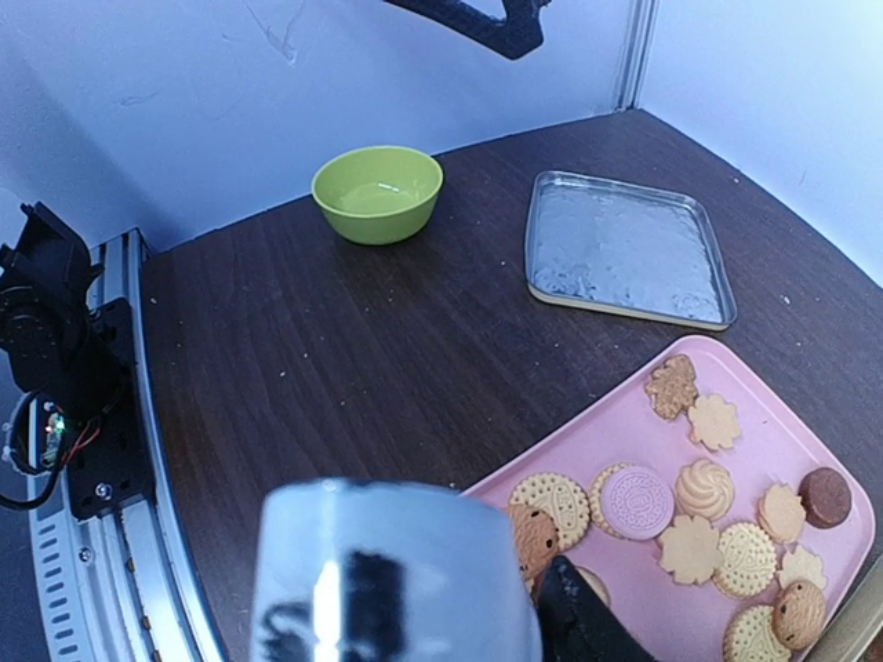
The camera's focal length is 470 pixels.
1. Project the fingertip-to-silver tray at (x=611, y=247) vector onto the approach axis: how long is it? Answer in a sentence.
The remaining forward travel before the fingers are even with the silver tray at (x=611, y=247) is 13.2 inches.
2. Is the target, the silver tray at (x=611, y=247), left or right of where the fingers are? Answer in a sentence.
To reach the silver tray at (x=611, y=247), the hand has to go right.
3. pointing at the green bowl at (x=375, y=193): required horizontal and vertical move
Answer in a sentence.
Pointing the fingers straight at the green bowl at (x=375, y=193) calls for a shift of 2.8 inches left and 1.2 inches up.
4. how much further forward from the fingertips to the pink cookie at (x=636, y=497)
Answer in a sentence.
The approach depth from the fingertips to the pink cookie at (x=636, y=497) is about 4.7 inches.
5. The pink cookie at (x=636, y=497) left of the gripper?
no
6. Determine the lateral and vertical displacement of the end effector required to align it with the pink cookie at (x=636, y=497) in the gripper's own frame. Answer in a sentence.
Aligning the claw with the pink cookie at (x=636, y=497) in the end effector's frame takes 4.1 inches right and 3.9 inches down.
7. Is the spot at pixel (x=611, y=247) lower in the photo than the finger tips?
No.
